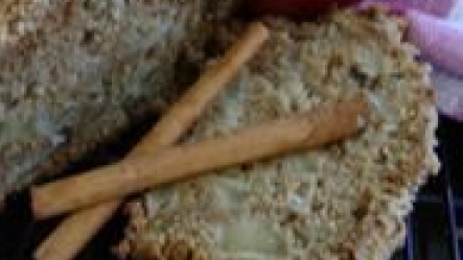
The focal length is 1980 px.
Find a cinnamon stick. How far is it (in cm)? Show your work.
Pixel: (201, 158)
Edges: (35, 205), (364, 114)
Span in pixels = sqrt((364 - 35)^2 + (205 - 114)^2) = 341 px
True span: about 8.5 cm
Distance = focal length * true span / span in pixels = 1980 * 8.5 / 341 = 49.4 cm
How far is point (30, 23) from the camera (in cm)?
47.5
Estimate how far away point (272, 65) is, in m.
0.529
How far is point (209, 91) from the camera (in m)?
0.515
